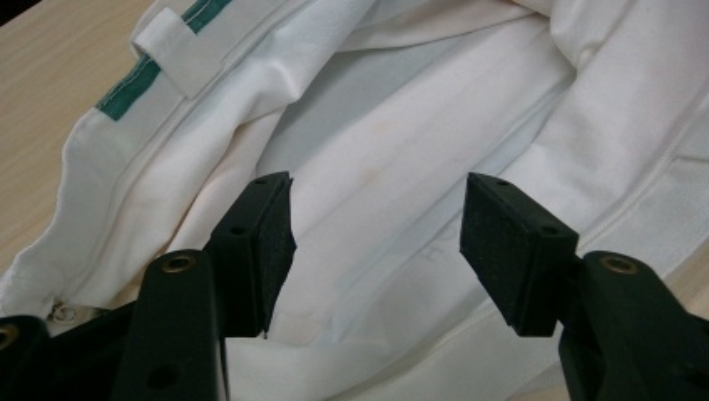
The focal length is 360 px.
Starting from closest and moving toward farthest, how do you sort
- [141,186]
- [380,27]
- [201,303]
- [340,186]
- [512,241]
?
1. [201,303]
2. [512,241]
3. [141,186]
4. [340,186]
5. [380,27]

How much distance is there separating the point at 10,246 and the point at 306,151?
0.197 m

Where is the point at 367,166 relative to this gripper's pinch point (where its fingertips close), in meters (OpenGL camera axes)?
(-0.003, 0.021, -0.093)

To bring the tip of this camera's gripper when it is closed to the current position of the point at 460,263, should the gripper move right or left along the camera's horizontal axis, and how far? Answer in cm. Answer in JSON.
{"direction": "right", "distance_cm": 3.2}

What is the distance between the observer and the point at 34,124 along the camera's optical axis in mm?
270

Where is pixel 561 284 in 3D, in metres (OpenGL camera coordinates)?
(0.045, -0.018, -0.078)

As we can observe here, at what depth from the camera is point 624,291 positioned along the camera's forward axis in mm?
64

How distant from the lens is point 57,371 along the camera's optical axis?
0.064m

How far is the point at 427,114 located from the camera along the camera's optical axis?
0.210 meters

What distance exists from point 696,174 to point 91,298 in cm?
23.5

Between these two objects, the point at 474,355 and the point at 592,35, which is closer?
the point at 474,355

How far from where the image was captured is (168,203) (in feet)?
0.547

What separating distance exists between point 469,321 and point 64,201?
0.154 metres

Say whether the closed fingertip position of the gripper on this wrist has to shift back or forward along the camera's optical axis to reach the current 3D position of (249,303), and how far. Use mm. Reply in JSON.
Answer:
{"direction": "back", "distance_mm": 33}

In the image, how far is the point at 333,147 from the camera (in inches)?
8.44

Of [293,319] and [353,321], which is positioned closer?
[353,321]

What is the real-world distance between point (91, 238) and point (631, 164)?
8.73 inches

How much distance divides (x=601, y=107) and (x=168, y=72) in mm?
197

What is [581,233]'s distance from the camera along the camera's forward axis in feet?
0.482

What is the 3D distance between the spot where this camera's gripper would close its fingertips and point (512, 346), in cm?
6.6

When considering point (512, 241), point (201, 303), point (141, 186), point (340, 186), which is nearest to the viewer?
point (201, 303)

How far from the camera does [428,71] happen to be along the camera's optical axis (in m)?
0.224

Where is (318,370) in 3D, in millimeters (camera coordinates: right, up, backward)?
(-13, -63, -135)

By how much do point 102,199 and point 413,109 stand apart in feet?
0.533

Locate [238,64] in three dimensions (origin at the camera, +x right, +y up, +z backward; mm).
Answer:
(-61, 71, -189)

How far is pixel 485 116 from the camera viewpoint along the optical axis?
202mm

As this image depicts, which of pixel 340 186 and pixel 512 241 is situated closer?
pixel 512 241
